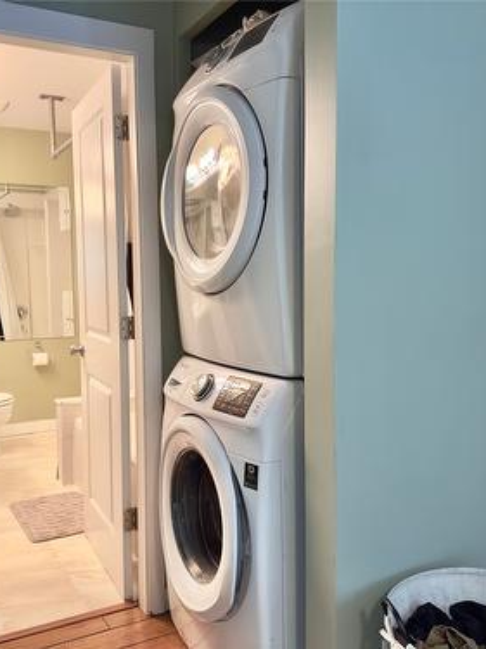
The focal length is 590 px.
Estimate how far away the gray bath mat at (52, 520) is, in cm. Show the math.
Opposite edges: (12, 515), (84, 499)
True span ≈ 37.0 cm
Span in the image = √((84 - 12)² + (515 - 499)²) = 74 px
Depth = focal length × true span / span in the image = 590 × 37.0 / 74 = 295.0 cm
